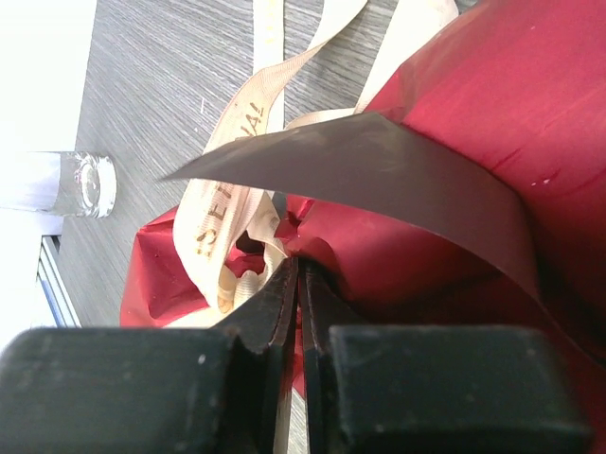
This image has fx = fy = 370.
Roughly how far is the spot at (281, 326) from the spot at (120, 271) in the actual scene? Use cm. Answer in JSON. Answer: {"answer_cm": 33.3}
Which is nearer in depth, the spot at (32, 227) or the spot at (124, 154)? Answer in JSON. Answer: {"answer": "spot at (124, 154)"}
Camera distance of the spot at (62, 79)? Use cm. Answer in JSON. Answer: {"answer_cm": 46.3}
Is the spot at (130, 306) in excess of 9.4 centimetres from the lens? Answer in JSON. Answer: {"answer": true}
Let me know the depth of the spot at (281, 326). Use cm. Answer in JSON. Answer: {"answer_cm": 8.2}
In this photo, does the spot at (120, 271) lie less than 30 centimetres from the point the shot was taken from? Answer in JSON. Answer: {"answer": false}
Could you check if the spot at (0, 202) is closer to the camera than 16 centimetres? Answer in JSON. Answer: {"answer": false}
